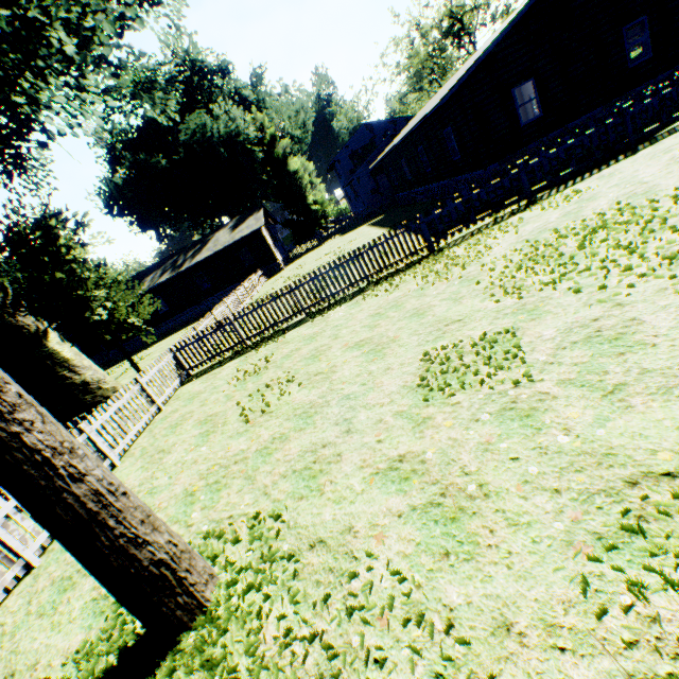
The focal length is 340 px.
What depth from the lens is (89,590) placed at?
457cm

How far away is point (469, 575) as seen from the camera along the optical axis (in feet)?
8.40

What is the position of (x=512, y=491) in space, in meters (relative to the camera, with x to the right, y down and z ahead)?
(1.51, 1.33, 2.96)

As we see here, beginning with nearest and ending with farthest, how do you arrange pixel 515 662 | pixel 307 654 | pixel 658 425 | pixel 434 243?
pixel 515 662 < pixel 307 654 < pixel 658 425 < pixel 434 243

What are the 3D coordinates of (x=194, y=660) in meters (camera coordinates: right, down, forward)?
(-1.26, 2.80, 2.96)

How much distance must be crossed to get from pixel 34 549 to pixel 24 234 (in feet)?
36.3

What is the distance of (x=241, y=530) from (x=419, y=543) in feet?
7.62

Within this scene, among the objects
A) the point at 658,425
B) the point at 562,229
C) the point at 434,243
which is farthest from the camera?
the point at 434,243

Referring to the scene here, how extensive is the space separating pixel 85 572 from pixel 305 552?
12.8 ft

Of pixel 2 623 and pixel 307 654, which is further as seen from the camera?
pixel 2 623

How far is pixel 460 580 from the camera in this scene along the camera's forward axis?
256 cm

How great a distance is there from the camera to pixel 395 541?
3.08 m

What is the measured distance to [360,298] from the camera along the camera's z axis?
10.9 metres

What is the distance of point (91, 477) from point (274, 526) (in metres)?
1.96

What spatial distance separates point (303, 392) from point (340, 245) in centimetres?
2335

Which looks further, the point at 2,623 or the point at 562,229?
the point at 562,229

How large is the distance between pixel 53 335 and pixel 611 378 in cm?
1935

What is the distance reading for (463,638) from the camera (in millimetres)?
2258

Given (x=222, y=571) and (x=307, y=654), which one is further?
(x=222, y=571)

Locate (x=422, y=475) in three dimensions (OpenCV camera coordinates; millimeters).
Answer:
(878, 1438, 3580)

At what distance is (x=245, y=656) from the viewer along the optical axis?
283cm

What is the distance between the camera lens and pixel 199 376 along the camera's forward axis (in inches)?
475

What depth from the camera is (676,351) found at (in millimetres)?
3418
